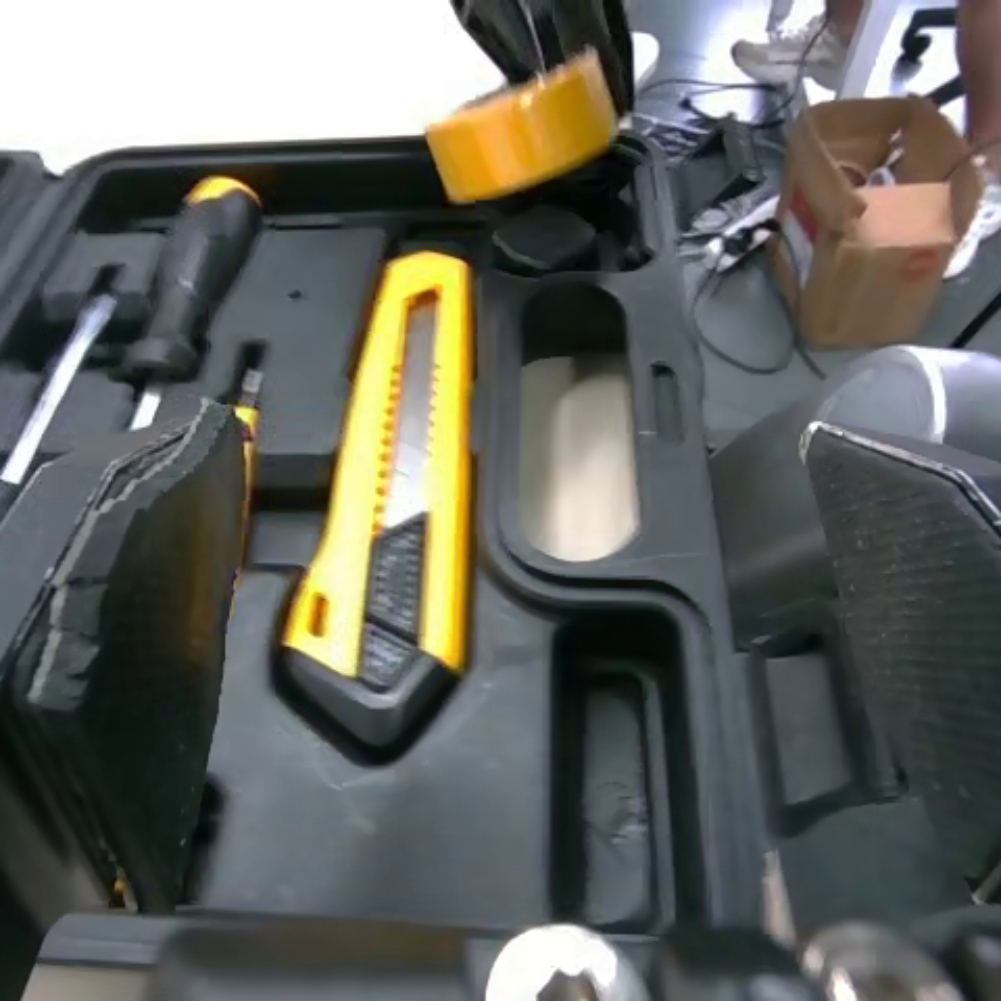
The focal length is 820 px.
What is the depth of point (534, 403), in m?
0.220
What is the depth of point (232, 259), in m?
0.239
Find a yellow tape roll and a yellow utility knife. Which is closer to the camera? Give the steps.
Yellow tape roll: at (539, 130), depth ≈ 20.4 cm
Yellow utility knife: at (376, 635), depth ≈ 16.5 cm
Compare the depths: 16.5 < 20.4
Answer: yellow utility knife
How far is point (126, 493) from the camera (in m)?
0.068
